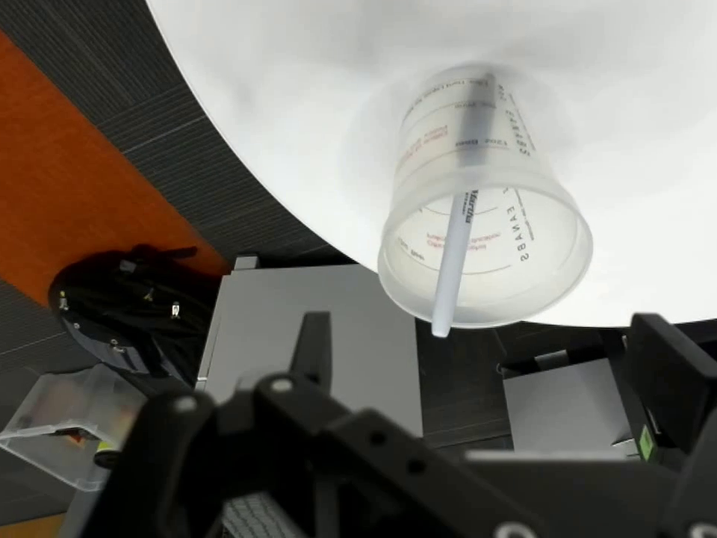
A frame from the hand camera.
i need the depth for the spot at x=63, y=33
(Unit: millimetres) 1018
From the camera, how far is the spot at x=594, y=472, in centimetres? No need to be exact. 9
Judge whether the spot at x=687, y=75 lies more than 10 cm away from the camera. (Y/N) Y
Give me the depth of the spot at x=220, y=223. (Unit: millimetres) 1353
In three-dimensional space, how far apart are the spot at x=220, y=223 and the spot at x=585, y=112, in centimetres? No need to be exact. 115
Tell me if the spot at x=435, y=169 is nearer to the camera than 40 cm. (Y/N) Y
